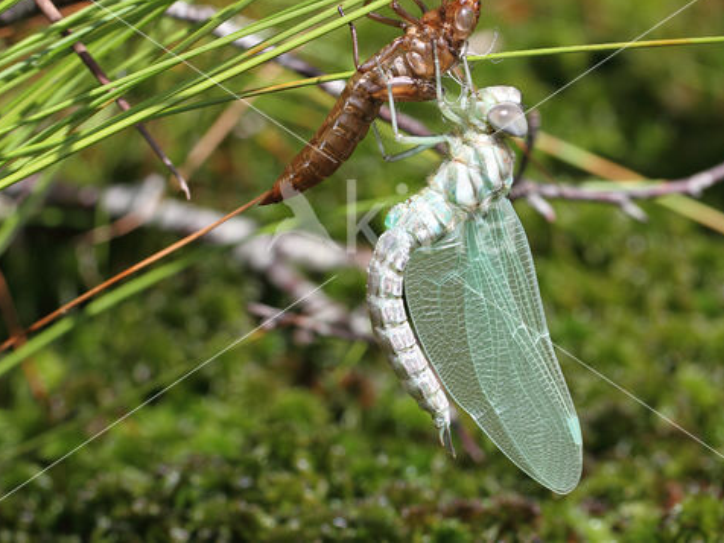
straight-line distance the dragonfly at (473, 295) to point (489, 169) = 21 millimeters.
camera range to the dragonfly at (473, 295) = 181 millimeters.
point (489, 169) depth = 169 millimeters.
